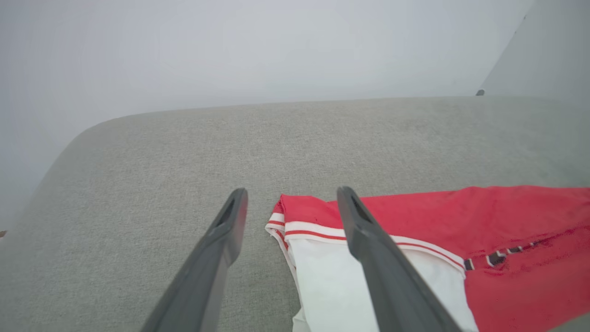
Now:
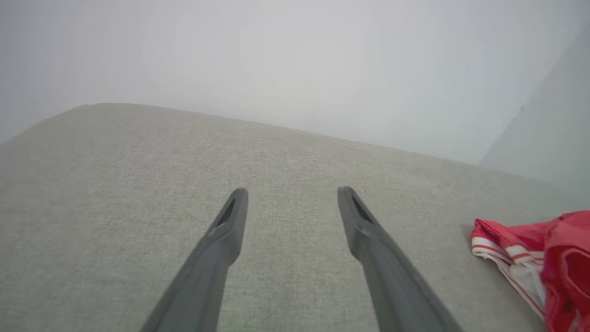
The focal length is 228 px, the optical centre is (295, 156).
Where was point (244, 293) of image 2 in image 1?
[266, 276]
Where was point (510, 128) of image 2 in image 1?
[512, 43]
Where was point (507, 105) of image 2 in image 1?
[507, 19]
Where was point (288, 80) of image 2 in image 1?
[268, 50]
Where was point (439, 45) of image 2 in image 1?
out of view
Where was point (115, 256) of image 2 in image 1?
[165, 269]
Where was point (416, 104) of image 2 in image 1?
[407, 41]
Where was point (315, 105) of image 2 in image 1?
[302, 68]
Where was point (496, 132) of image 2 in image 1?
[497, 50]
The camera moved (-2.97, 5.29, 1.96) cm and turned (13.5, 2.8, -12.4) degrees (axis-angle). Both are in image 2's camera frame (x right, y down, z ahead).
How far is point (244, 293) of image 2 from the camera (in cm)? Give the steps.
Same point in image 1: (266, 276)
Lens distortion: small
With the camera's turn undone = (266, 276) rotated by (-13.5, -2.8, 12.4) degrees = (212, 345)
Parallax in y = 345 - 293 = 52 px
Pixels from centre = 345 - 156 = 189 px
Depth = (focal length × move down - pixels from centre × move ahead) / parallax = (228 × 5.29 - 189 × 1.96) / 52 = (1206.12 - 370.44) / 52 = 835.68 / 52 = 16.1 cm
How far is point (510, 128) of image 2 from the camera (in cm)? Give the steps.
Same point in image 1: (512, 43)
Lens distortion: too large to triangulate
Depth by eye ≈ 65.1 cm
